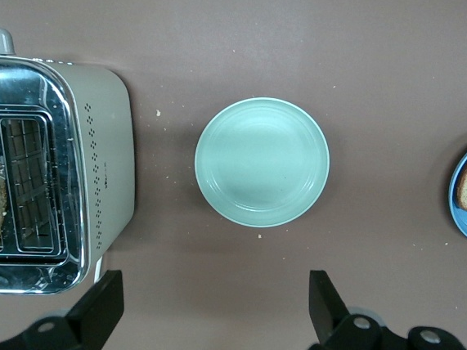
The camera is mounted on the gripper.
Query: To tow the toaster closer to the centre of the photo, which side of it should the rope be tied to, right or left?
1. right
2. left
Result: 1.
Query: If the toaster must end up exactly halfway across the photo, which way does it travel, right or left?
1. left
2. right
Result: 2.
